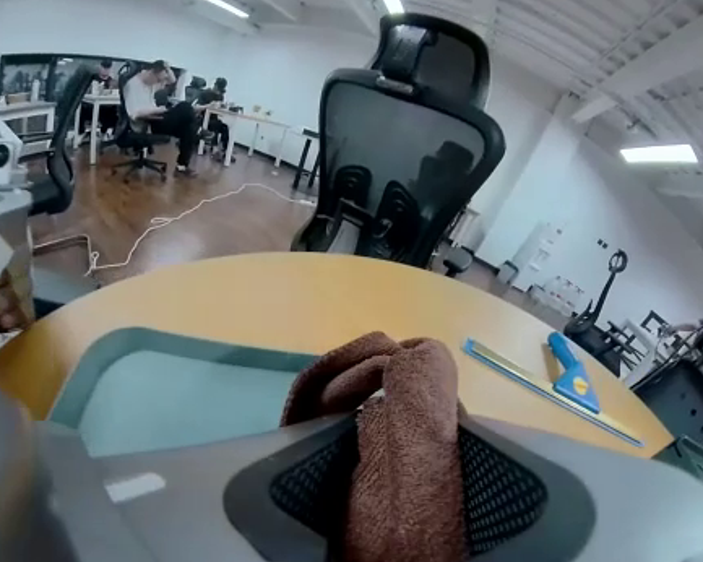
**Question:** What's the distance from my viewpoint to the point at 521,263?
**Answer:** Roughly 318 centimeters

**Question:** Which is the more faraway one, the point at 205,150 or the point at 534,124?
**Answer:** The point at 205,150

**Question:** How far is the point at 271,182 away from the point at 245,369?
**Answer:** Roughly 377 centimeters

